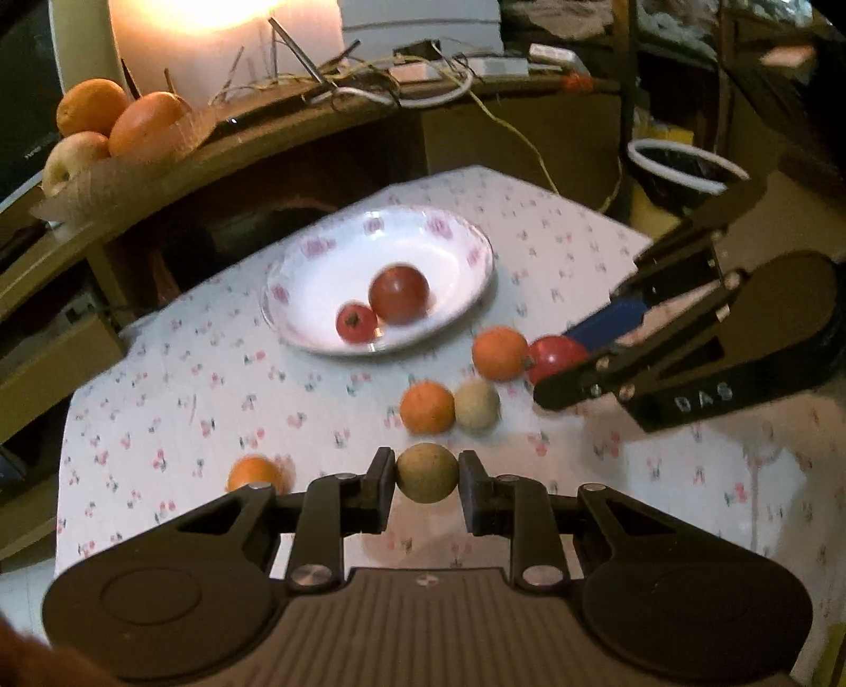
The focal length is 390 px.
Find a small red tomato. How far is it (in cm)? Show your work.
Location: (357, 323)
Endpoints: (336, 319), (377, 327)
Span in the image = √((377 - 336)² + (327 - 319)²) = 42 px
True span ≈ 2.8 cm
Depth = focal length × true span / span in the image = 390 × 2.8 / 42 = 26.0 cm
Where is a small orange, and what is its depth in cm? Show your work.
Location: (427, 406)
Endpoints: (399, 407), (454, 406)
Span in the image = √((454 - 399)² + (407 - 406)²) = 55 px
True span ≈ 3.0 cm
Depth = focal length × true span / span in the image = 390 × 3.0 / 55 = 21.3 cm
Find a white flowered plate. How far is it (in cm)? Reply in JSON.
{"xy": [330, 263], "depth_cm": 33.4}
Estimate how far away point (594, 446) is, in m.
0.202
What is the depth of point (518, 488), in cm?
10.0
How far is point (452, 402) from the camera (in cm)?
21.5
